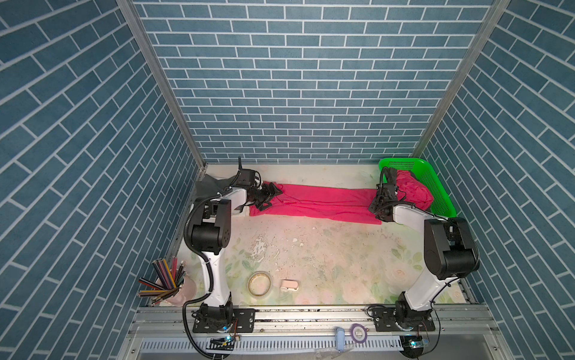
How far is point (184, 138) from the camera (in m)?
1.10
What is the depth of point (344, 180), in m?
1.17
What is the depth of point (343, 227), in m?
0.99
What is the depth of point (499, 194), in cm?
72.9
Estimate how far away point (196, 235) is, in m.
0.56
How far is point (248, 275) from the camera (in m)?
0.85
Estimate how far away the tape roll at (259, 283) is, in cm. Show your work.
True size ≈ 8.1 cm
Opposite edges: (251, 291), (267, 275)
Apparent size = √((267 - 251)² + (291 - 275)²) = 23 px
Focal length ≈ 220 px
Distance = focal length × true size / apparent size = 220 × 8.1 / 23 = 77.5 cm
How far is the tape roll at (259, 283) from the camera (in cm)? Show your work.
True size ≈ 8.5 cm
Opposite edges: (251, 275), (267, 291)
Apparent size = √((267 - 251)² + (291 - 275)²) = 23 px
Distance = focal length × true size / apparent size = 220 × 8.5 / 23 = 81.3 cm
